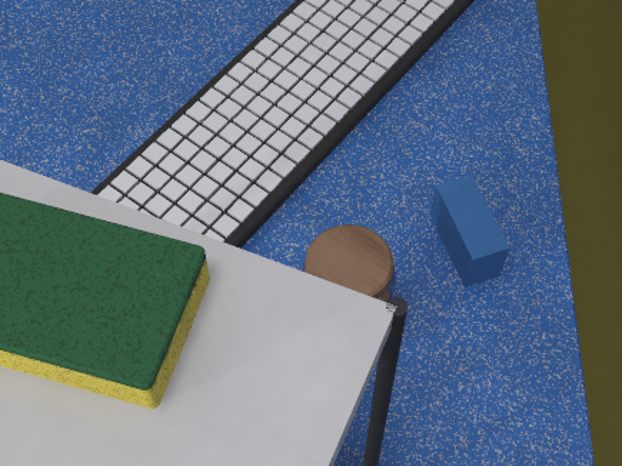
1. Range to the keyboard at pixel (x=296, y=89) (inches)? Use a full sentence.
As far as I can tell, the keyboard at pixel (x=296, y=89) is 35.1 in from the camera.
2. Range to the spot at pixel (x=362, y=37) (inches)? Use a full sentence.
As far as I can tell, the spot at pixel (x=362, y=37) is 36.4 in from the camera.
3. Range to the block at pixel (x=468, y=230) (inches)? Use a full sentence.
As far as I can tell, the block at pixel (x=468, y=230) is 30.7 in from the camera.
4. Range to the sponge at pixel (x=65, y=298) (inches)? Use a full sentence.
As far as I can tell, the sponge at pixel (x=65, y=298) is 16.2 in from the camera.
5. Range to the spot at pixel (x=562, y=190) (inches)? Use a full sentence.
As far as I can tell, the spot at pixel (x=562, y=190) is 69.0 in from the camera.
6. Range to the spot at pixel (x=226, y=233) (inches)? Use a full sentence.
As far as I can tell, the spot at pixel (x=226, y=233) is 32.0 in from the camera.
7. Is the spot at pixel (x=589, y=268) in excess of 30 in from the lens? Write 1 for yes and 0 for no.
1
